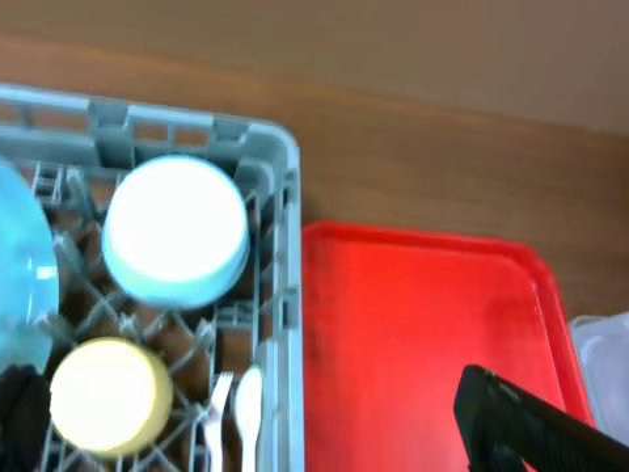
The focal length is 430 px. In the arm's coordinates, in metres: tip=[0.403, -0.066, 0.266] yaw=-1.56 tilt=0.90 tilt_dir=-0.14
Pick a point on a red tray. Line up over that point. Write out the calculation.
Red tray: pixel (427, 303)
Going straight down, the gripper lands at: (188, 418)
Offset right in the image ≈ 0.226 m
Offset up in the image ≈ 0.107 m
Image right, in the arm's axes = (cos(yaw), sin(yaw)) = (cos(-1.56), sin(-1.56)) = (0.011, -1.000)
Image up, in the arm's axes = (-sin(yaw), cos(yaw)) = (1.000, 0.011)
Move = offset right * image right + offset up * image up = 0.226 * (0.011, -1.000) + 0.107 * (1.000, 0.011) = (0.109, -0.225) m
New position = tip + move = (0.403, -0.066) + (0.109, -0.225) = (0.512, -0.291) m
Distance to move = sqrt(0.109^2 + (-0.225)^2) = 0.250 m
Lined up before moving (within 0.02 m)? 0.250 >= 0.02, so no
